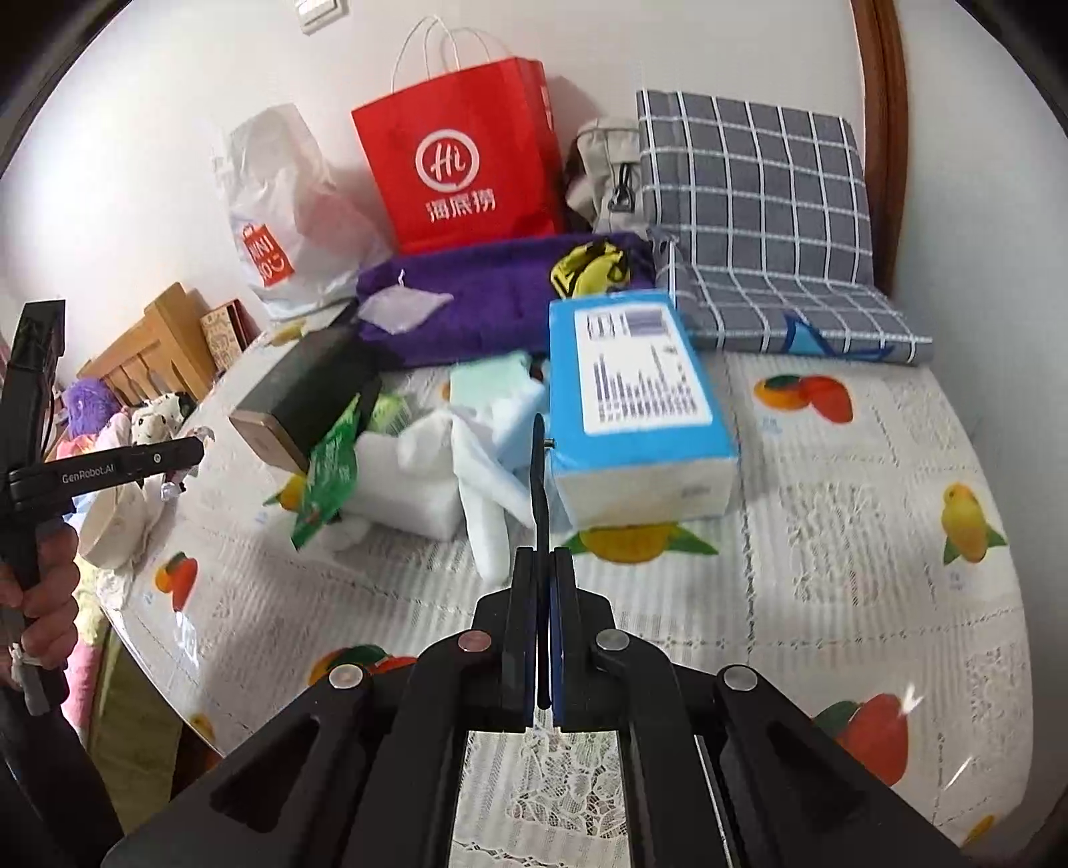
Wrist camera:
**Before I do anything, I need to know how wide the blue tissue box is. In mm, please. A rough figure will do. Say it as you would aloud.**
eighty-six millimetres

**From where this photo was taken, how far away is the blue tissue box? In mm, please. A rough figure will do. Say it as you would aloud.**
one hundred eighty-five millimetres

**what is distance between the red paper bag near (461,151) and the purple cloth near (498,284)
In mm, please. A rough figure will do. Say it as you would aloud.**
one hundred eighty-three millimetres

